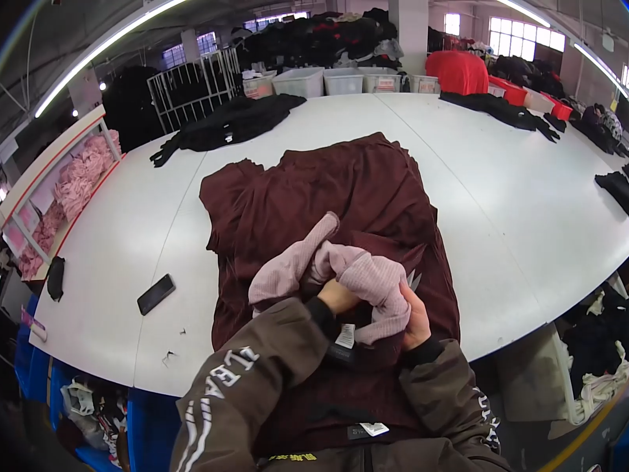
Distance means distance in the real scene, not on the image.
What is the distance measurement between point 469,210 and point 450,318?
1.671 ft

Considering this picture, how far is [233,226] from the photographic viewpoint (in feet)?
1.965

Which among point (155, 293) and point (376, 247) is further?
point (155, 293)

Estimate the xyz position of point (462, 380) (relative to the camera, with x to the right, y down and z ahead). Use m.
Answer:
(0.216, 0.218, 0.264)

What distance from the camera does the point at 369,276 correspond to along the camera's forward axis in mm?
328

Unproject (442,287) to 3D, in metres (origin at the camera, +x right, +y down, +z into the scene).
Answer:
(0.272, 0.112, 0.460)

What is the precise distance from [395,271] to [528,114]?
238.7cm

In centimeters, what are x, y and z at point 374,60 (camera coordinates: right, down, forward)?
(122.0, -382.8, 413.5)

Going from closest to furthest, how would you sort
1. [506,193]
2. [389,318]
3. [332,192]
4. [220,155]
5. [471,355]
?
[389,318] < [471,355] < [332,192] < [506,193] < [220,155]

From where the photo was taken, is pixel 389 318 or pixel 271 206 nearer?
pixel 389 318

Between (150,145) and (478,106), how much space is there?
9.462 ft

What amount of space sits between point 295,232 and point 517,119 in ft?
6.815

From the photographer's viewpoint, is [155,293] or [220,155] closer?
[155,293]

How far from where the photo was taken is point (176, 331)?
572 mm

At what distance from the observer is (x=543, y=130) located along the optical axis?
1.369 meters

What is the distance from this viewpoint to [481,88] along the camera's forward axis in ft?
10.550

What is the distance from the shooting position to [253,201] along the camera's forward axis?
2.056 ft

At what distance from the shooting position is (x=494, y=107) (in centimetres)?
131.4

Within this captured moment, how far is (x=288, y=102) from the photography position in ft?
5.327

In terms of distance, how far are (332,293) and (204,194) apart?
2.320ft

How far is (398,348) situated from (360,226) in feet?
1.037

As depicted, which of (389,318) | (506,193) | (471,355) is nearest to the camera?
(389,318)

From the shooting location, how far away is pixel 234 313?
47.6 centimetres
